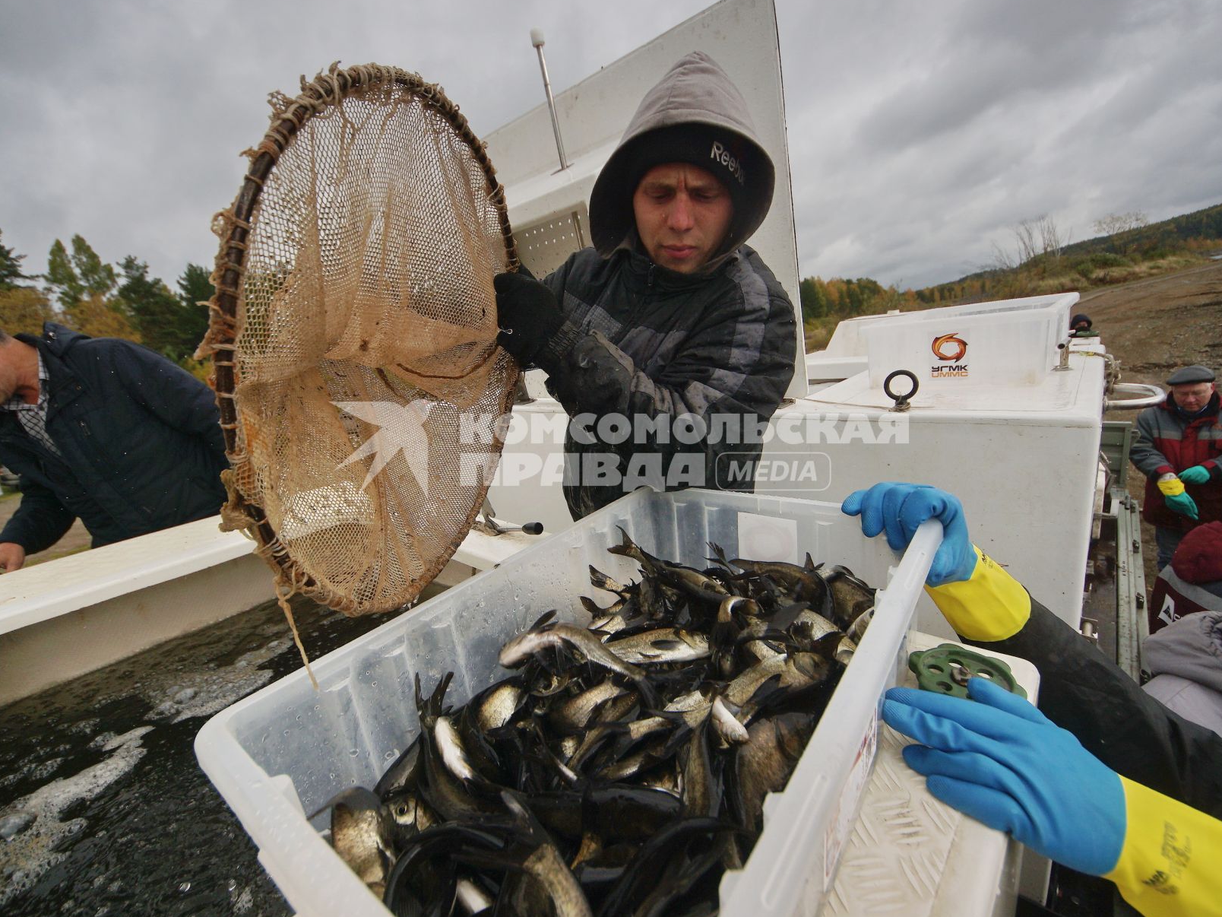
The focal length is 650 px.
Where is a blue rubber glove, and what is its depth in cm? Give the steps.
Position in the image: (1014, 772)
Endpoints: (888, 690), (1121, 842)
Size in pixels = √((1121 − 888)² + (842 − 690)²) = 278 px
Real size ≈ 21.2 cm
Depth = focal length × real size ÷ size in pixels = 650 × 21.2 ÷ 278 = 49.6 cm
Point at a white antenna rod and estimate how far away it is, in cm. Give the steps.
Position in the image: (549, 97)
Endpoints: (534, 29), (565, 169)
Size in pixels = √((565 − 534)² + (169 − 29)²) = 143 px
Real size ≈ 29.6 cm
Depth = focal length × real size ÷ size in pixels = 650 × 29.6 ÷ 143 = 134.5 cm
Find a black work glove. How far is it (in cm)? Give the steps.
Position in the image: (527, 318)
Endpoints: (514, 272), (543, 368)
Size in pixels = √((543 − 514)² + (368 − 272)²) = 100 px
Real size ≈ 11.3 cm
Depth = focal length × real size ÷ size in pixels = 650 × 11.3 ÷ 100 = 73.5 cm
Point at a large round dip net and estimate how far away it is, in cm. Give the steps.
Position in the image: (362, 339)
Endpoints: (349, 610), (371, 68)
Size in pixels = √((371 − 349)² + (610 − 68)²) = 542 px
Real size ≈ 48.7 cm
Depth = focal length × real size ÷ size in pixels = 650 × 48.7 ÷ 542 = 58.4 cm
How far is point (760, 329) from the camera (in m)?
0.826
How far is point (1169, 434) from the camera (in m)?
1.862
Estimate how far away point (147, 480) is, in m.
1.289
